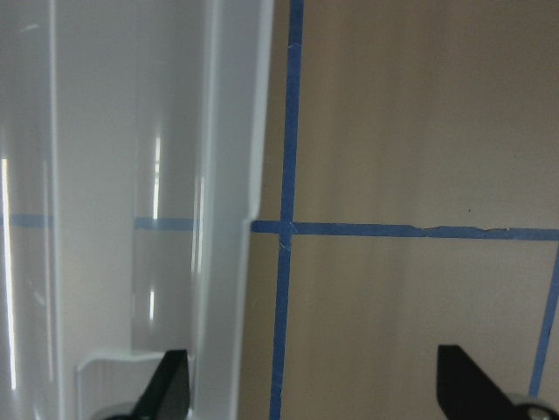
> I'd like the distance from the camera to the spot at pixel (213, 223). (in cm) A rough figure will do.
about 32 cm
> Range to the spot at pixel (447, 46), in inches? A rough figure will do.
about 12 in
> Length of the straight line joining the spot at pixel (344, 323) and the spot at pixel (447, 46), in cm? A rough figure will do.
about 23 cm
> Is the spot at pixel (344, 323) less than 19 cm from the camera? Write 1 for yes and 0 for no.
0
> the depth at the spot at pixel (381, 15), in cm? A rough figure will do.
about 29 cm
